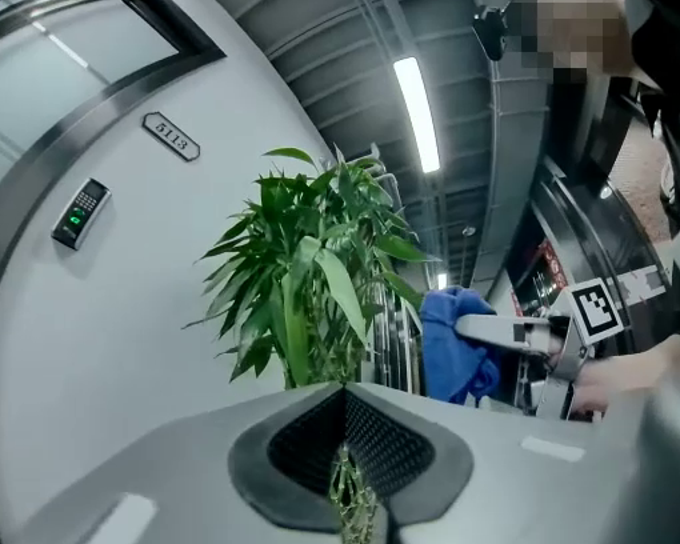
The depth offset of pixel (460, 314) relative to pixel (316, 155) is -152.0 cm.
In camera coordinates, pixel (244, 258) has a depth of 45.7 cm.
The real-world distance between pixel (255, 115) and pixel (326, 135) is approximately 118.8 cm.
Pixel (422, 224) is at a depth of 307.9 cm.
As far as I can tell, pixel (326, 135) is 201.4 cm from the camera.
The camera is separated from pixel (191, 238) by 60.0 cm.
